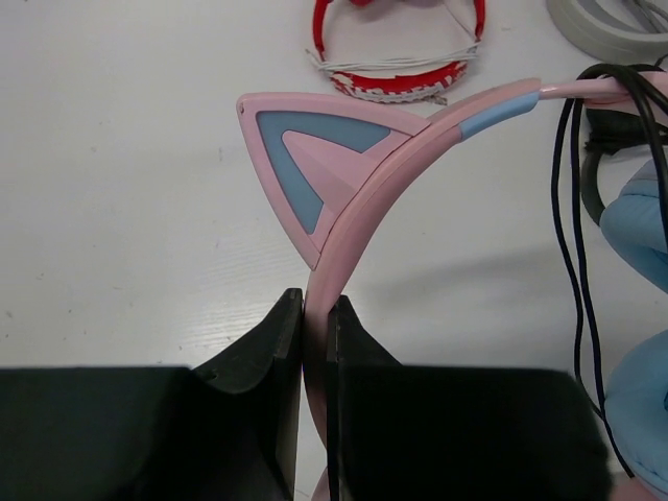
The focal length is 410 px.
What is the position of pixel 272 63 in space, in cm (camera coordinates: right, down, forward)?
(-7.0, -21.8, 46.5)

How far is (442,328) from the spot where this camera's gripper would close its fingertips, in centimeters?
26.9

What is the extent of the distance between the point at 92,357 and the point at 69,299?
0.227ft

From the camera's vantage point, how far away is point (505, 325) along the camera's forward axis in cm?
38.4

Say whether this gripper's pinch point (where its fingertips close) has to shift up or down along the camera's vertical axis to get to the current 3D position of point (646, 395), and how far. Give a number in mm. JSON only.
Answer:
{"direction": "down", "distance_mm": 38}

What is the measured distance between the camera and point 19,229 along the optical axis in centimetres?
45.6

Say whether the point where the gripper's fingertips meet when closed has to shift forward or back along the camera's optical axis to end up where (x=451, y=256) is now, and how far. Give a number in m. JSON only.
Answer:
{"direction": "forward", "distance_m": 0.252}

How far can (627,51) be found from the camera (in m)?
0.395

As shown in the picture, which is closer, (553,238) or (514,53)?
(553,238)

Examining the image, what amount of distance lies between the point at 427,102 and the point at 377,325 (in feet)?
0.789

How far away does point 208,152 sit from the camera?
451mm

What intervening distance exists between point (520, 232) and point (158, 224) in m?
0.374

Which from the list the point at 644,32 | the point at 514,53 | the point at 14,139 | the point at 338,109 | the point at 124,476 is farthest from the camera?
the point at 14,139

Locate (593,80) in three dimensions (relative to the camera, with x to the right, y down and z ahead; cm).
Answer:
(7.0, -4.7, 10.9)

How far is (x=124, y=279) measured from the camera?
17.02 inches

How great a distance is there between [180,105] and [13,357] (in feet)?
1.065

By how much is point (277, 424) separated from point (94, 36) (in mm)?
598

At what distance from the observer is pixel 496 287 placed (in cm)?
39.1

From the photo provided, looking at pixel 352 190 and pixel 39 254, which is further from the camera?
pixel 39 254

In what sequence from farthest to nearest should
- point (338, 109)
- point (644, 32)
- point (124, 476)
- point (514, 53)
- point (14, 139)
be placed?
1. point (14, 139)
2. point (514, 53)
3. point (644, 32)
4. point (338, 109)
5. point (124, 476)

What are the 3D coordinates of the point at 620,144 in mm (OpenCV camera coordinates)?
(268, -103, 379)

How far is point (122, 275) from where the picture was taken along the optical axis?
1.421ft

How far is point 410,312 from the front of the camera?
0.395 m

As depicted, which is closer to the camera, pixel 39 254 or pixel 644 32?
pixel 644 32

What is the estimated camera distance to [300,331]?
11.0 centimetres

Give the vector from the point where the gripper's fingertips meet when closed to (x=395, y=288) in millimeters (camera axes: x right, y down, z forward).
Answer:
(66, 17, 252)

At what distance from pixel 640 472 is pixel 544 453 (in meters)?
0.177
